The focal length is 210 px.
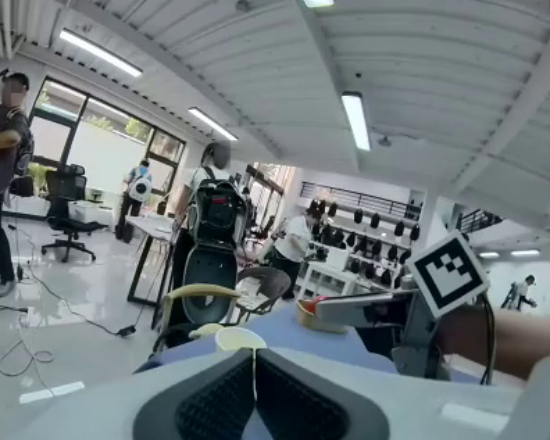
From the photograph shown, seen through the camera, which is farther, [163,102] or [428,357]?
[163,102]

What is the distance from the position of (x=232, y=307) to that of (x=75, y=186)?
110.25 inches

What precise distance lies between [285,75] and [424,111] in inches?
69.31

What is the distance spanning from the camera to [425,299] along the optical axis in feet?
0.555

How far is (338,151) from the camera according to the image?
4.214 meters

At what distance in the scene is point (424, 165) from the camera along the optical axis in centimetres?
340.2

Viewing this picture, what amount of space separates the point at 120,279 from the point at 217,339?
2.361 metres

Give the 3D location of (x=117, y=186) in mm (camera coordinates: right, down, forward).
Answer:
(-3393, -819, 3861)

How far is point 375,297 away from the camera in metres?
0.208

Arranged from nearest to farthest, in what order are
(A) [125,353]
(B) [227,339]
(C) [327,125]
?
(B) [227,339] → (A) [125,353] → (C) [327,125]

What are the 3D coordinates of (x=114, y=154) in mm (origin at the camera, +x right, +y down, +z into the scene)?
(-3345, -1491, 3692)

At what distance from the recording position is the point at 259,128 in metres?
4.216

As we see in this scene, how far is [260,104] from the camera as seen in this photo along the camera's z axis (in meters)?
3.325

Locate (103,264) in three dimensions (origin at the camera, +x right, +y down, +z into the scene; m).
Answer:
(-2.105, 0.500, 2.054)

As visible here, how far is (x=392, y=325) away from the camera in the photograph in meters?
0.196

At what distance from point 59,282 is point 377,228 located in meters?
4.440

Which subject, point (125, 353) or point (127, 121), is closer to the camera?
point (125, 353)

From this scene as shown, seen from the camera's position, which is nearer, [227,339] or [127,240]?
[227,339]

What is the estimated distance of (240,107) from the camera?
3.566 m

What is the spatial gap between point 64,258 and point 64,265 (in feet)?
0.413

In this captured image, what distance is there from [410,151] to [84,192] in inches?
225.14

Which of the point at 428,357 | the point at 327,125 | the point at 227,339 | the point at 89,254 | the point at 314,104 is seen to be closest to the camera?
the point at 428,357

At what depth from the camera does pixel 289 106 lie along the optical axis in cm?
316.0
